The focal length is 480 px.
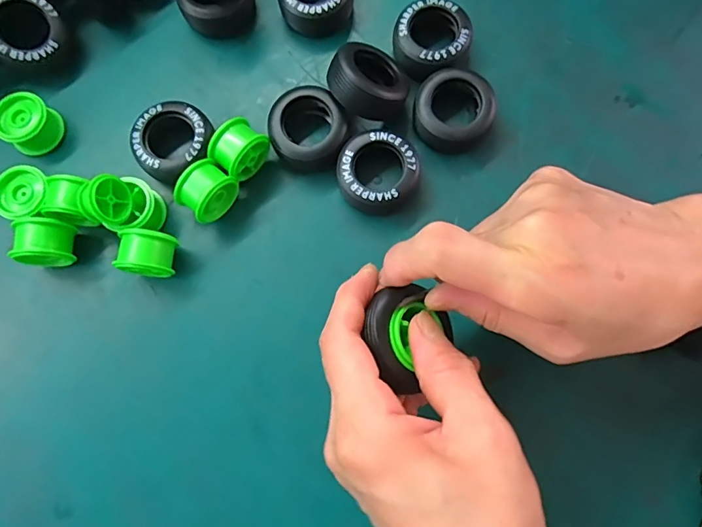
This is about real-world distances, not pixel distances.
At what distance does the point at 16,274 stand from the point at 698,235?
0.367 metres

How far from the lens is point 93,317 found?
0.962ft

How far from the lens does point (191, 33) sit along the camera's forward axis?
33.2 centimetres

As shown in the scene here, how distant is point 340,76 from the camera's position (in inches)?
11.03

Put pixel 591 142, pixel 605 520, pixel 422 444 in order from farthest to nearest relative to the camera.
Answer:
pixel 591 142 > pixel 605 520 > pixel 422 444

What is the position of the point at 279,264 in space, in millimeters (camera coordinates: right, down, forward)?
(-44, 1, 295)

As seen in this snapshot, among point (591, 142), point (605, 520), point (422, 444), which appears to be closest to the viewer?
point (422, 444)

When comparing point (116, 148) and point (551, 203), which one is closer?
point (551, 203)

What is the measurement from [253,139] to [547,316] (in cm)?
19.3

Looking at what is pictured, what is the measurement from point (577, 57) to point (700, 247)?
18.0 cm

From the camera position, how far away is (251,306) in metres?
0.292

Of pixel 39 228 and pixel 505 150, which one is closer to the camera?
pixel 39 228

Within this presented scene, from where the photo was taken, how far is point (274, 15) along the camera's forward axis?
33.1 cm

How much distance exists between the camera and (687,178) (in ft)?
0.995

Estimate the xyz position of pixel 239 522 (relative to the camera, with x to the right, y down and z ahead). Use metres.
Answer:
(-0.062, 0.144, 0.267)

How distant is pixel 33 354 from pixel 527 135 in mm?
335

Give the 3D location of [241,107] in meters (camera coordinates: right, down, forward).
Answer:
(-0.073, -0.104, 0.319)

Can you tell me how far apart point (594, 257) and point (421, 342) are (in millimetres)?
77

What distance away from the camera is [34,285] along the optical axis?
295 mm

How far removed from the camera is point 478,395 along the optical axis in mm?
188

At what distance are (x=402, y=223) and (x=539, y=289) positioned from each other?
0.434 feet

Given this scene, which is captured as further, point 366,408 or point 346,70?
point 346,70

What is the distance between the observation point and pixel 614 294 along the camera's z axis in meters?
0.183
